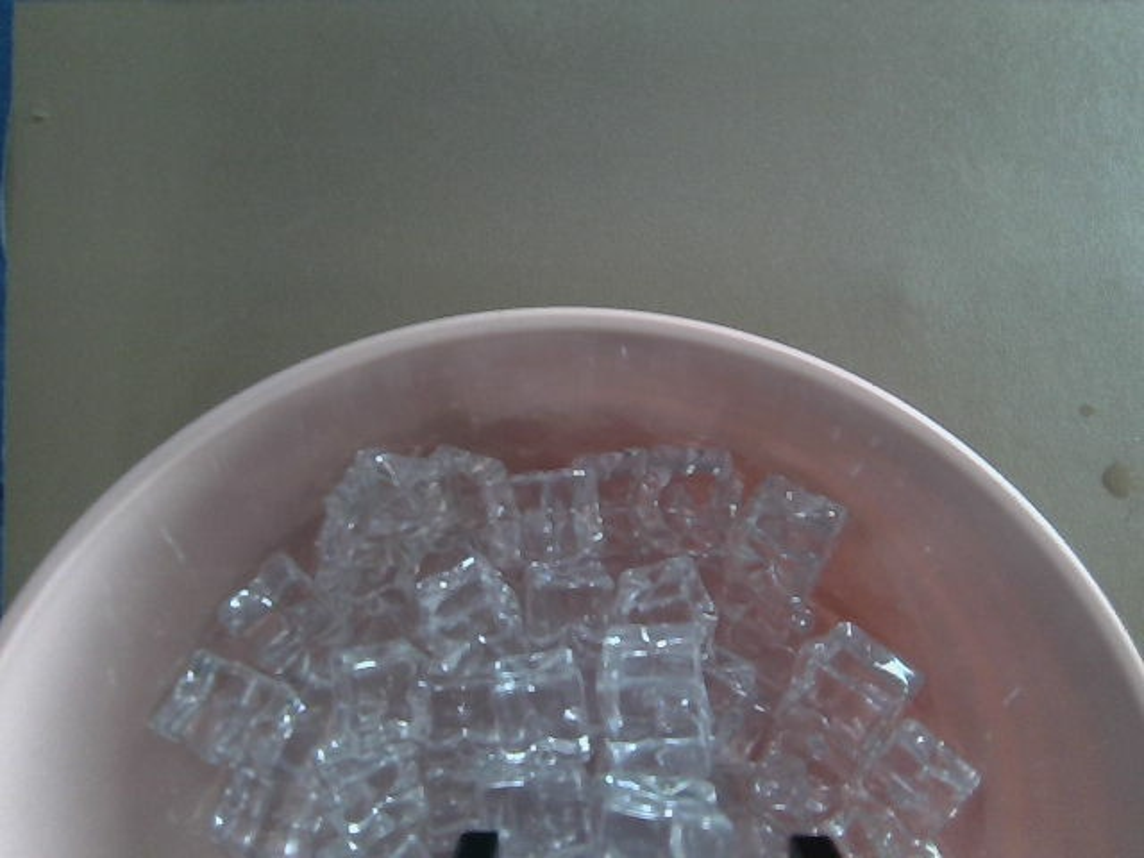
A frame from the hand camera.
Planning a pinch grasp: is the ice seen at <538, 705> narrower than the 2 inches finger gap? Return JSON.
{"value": true}

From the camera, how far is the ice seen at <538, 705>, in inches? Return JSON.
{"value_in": 7.0}

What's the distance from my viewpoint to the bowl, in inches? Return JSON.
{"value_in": 6.1}

